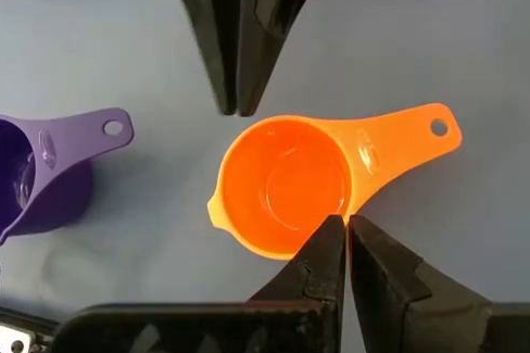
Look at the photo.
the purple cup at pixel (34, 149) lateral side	Left.
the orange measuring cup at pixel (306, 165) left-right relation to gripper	Left.
